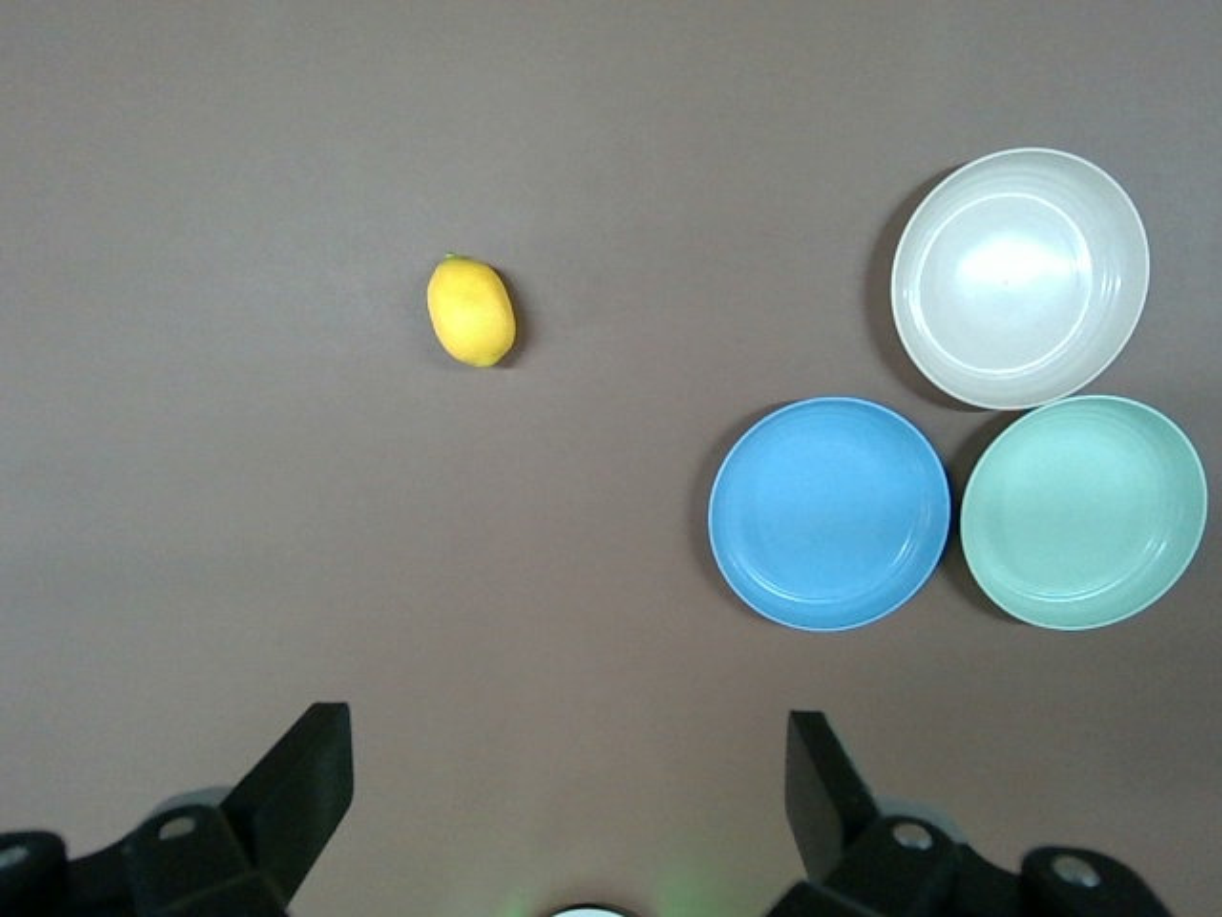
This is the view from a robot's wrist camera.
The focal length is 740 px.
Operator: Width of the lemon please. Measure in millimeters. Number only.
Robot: 61
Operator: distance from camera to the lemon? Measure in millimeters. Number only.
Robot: 551
